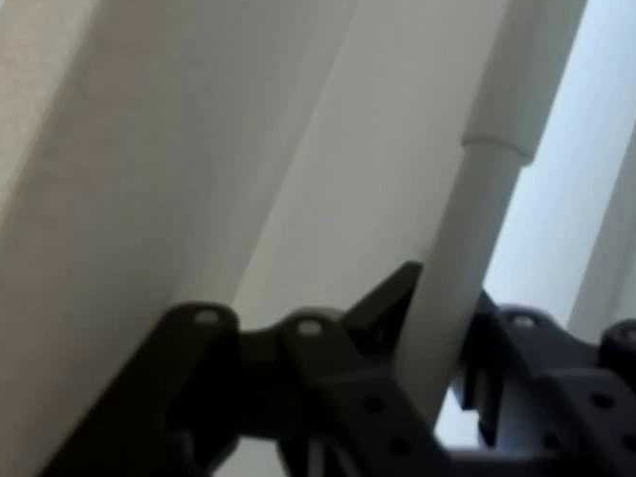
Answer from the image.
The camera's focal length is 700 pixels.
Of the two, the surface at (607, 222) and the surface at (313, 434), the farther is the surface at (607, 222).
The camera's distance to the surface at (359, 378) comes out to 10.7cm.
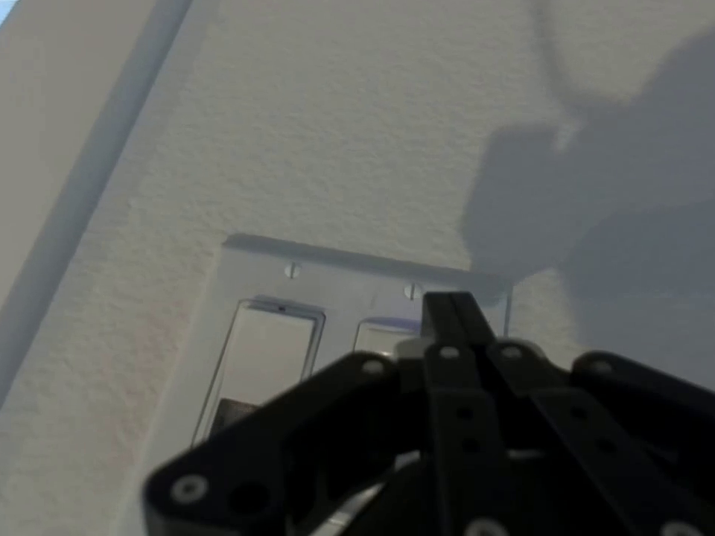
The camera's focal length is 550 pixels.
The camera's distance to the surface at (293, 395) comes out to 11.0cm.
